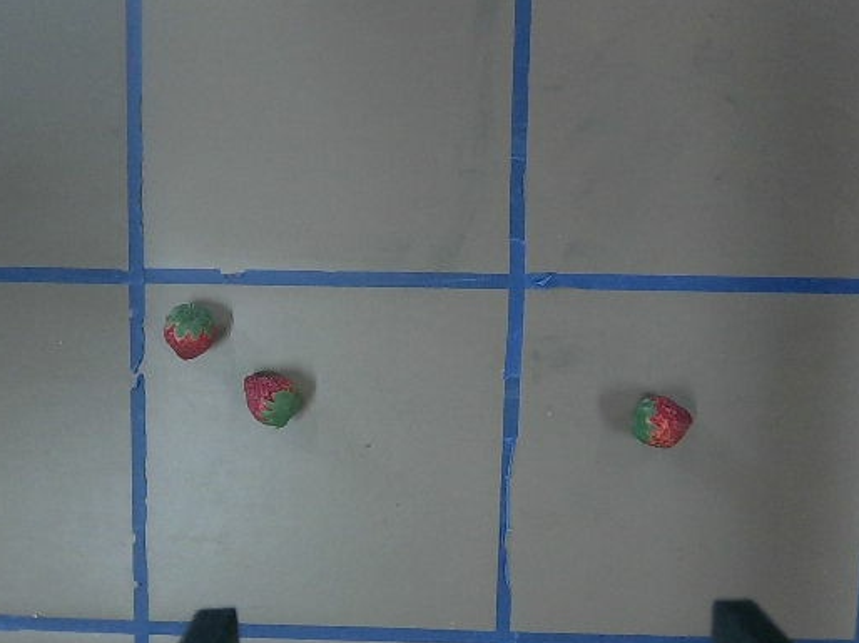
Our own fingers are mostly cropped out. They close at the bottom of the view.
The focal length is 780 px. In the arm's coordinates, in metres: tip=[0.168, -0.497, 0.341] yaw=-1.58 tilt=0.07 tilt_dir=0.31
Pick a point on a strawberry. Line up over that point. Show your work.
Strawberry: pixel (273, 399)
Where the gripper would land: (448, 412)
Error right in the picture ≈ -0.107 m
Error up in the picture ≈ 0.014 m
Picture right, in the arm's axes = (cos(yaw), sin(yaw)) = (cos(-1.58), sin(-1.58)) = (-0.009, -1.000)
Picture up, in the arm's axes = (-sin(yaw), cos(yaw)) = (1.000, -0.009)
Move = error right × picture right + error up × picture up = -0.107 × (-0.009, -1.000) + 0.014 × (1.000, -0.009) = (0.015, 0.107) m
Goal = tip + move = (0.168, -0.497) + (0.015, 0.107) = (0.183, -0.390) m
Distance to move = √(0.015² + 0.107²) = 0.108 m
Lined up to begin with (within 0.02 m)? 0.108 ≥ 0.02, so no
